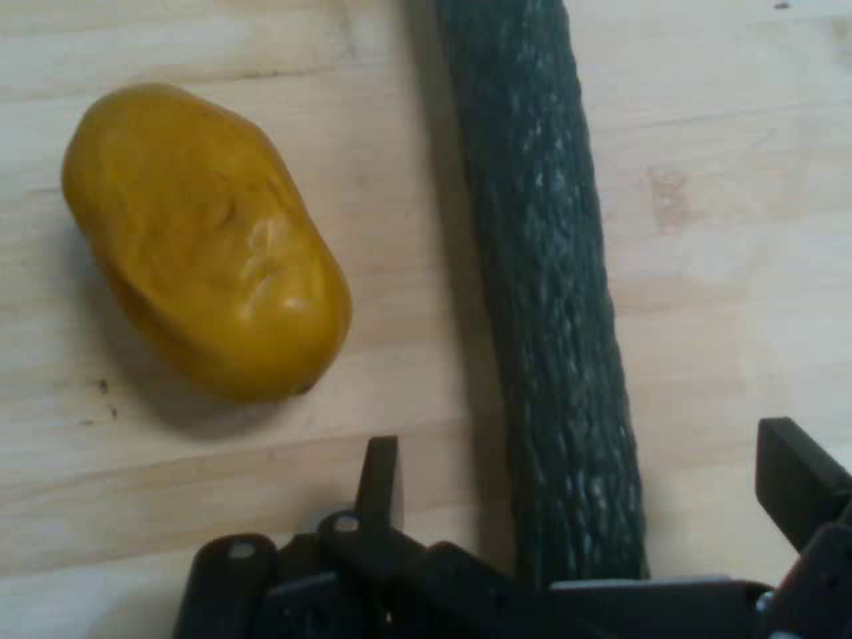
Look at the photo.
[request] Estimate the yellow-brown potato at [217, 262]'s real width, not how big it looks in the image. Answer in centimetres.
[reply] 4.8 cm.
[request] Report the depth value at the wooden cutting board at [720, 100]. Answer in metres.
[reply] 0.265 m.
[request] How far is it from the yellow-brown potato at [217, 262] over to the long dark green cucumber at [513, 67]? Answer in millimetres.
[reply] 97 mm.
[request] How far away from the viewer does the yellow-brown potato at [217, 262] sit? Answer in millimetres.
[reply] 180 mm.
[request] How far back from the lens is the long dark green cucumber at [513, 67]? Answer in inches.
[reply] 8.6 in.
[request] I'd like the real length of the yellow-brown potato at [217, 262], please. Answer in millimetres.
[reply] 84 mm.
